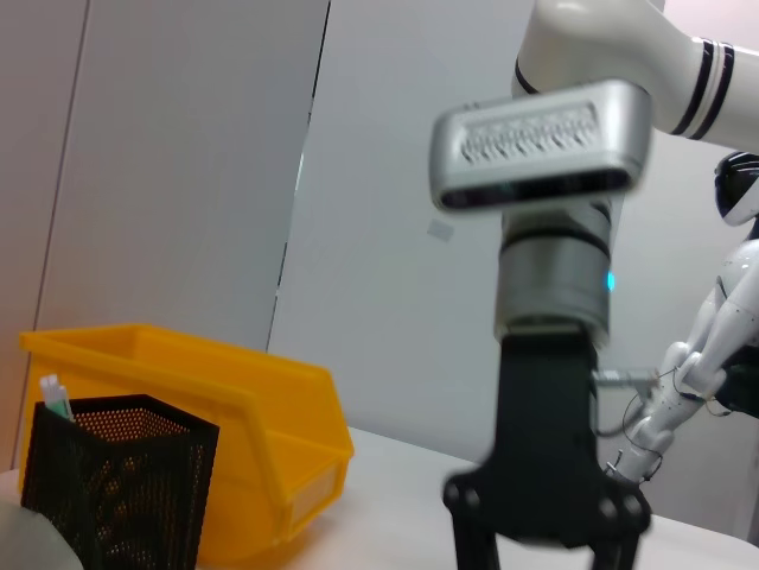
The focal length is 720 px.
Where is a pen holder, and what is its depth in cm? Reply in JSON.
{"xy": [120, 492], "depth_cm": 36.7}
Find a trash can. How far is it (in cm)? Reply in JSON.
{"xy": [255, 416], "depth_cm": 46.1}
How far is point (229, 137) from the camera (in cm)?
77.7
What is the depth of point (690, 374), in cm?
183.6
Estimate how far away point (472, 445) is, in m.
0.892
